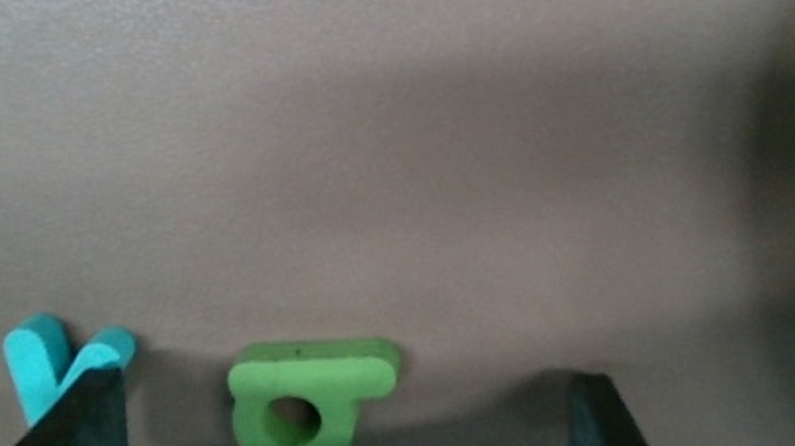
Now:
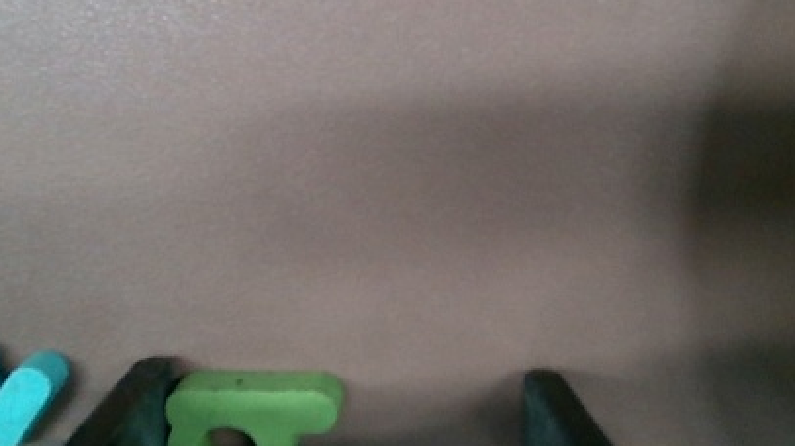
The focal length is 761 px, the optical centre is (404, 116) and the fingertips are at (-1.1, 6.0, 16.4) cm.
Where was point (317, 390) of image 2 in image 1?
[376, 356]
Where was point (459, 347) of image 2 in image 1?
[518, 311]
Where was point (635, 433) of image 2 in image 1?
[692, 399]
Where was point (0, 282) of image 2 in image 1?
[66, 261]
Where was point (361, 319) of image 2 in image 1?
[419, 286]
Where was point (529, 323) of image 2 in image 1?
[589, 286]
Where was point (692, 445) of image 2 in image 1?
[752, 402]
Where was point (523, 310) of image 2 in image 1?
[583, 272]
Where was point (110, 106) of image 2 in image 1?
[166, 85]
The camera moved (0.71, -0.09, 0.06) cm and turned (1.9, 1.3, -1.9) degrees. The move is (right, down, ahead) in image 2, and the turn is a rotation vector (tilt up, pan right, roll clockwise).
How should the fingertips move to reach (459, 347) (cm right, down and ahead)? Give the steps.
In image 1: (518, 311)
Lens distortion: small
Without the rotation = (518, 311) rotated by (-1.9, -1.3, 1.9) degrees = (494, 341)
Shift in x = 494 - 459 = 35 px
Pixels from centre = 494 - 404 = 90 px
Depth = (focal length × move right - pixels from centre × move ahead) / shift = (761 × 0.71 - 90 × 0.06) / 35 = (540.31 - 5.4) / 35 = 534.91 / 35 = 15.3 cm
Right of the camera = (x - centre x) × depth / focal length = (459 - 404) × 15.3 / 761 = 1.1 cm
Down from the camera = (y - centre y) × depth / focal length = (347 - 116) × 15.3 / 761 = 4.6 cm
From the fingertips = (right, down, depth) - fingertips = (1.1, 4.6, 15.3) - (-1.1, 6.0, 16.4) = (2.2, -1.4, -1.1) cm
If I closed now, would that point be between the fingertips? maybe
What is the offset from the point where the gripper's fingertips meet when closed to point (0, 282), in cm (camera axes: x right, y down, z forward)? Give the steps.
In image 1: (66, 261)
Lens distortion: small
Without the rotation = (66, 261) rotated by (-1.9, -1.3, 1.9) degrees = (38, 277)
Shift in x = 38 - 0 = 38 px
Pixels from centre = 38 - 404 = -366 px
Depth = (focal length × move right - pixels from centre × move ahead) / shift = (761 × 0.71 - (-366) × 0.06) / 38 = (540.31 - (-21.96)) / 38 = 562.27 / 38 = 14.8 cm
Right of the camera = (x - centre x) × depth / focal length = (0 - 404) × 14.8 / 761 = -7.9 cm
Down from the camera = (y - centre y) × depth / focal length = (282 - 116) × 14.8 / 761 = 3.2 cm
From the fingertips = (right, down, depth) - fingertips = (-7.9, 3.2, 14.8) - (-1.1, 6.0, 16.4) = (-6.8, -2.8, -1.6) cm
If I closed now, would that point be between the fingertips? no
